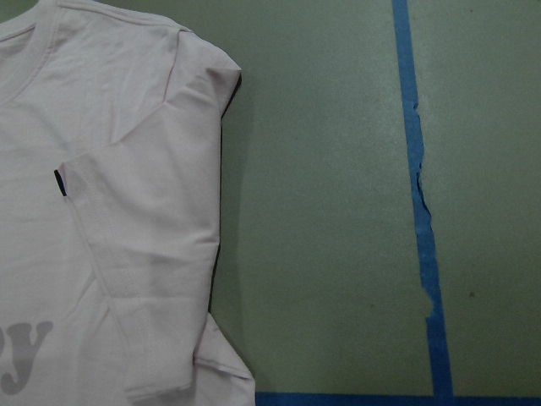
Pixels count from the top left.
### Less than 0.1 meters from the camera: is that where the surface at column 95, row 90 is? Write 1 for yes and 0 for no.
0

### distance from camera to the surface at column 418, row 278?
about 0.226 meters

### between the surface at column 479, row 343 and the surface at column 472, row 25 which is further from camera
the surface at column 472, row 25

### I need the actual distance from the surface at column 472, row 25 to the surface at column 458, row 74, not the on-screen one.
about 0.038 meters

